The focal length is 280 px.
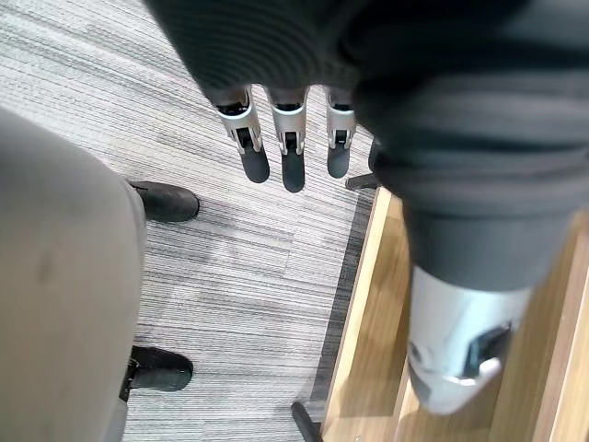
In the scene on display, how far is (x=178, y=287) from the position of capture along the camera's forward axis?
52.3 centimetres

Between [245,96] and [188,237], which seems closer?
[245,96]

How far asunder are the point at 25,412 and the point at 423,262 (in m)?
0.165

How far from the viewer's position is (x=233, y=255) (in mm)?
560

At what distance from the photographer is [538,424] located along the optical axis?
0.263 meters

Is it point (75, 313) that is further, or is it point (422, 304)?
point (75, 313)

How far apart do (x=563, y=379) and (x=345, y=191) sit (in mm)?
482

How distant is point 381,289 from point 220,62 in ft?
1.851

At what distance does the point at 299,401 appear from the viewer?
645mm

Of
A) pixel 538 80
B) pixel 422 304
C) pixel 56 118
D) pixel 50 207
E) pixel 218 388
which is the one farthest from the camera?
pixel 218 388

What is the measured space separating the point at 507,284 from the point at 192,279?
0.534 meters

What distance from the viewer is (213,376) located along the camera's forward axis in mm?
561

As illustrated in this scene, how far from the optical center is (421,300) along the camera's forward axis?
94mm

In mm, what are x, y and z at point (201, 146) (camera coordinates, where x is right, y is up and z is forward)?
(-190, 154, 521)

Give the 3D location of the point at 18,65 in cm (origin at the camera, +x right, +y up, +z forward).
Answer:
(-42.8, 24.6, 41.0)

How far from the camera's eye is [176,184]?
0.509 m

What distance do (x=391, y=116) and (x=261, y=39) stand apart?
0.032 m

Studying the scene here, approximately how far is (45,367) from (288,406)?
2.043 ft

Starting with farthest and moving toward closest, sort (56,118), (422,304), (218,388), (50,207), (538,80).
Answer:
(218,388) > (56,118) > (50,207) > (422,304) > (538,80)

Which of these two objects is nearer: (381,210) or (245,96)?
(245,96)

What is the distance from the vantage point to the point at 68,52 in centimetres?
43.4

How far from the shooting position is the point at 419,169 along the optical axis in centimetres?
6.7

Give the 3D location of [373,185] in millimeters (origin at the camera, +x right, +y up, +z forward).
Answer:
(145, 89, 569)
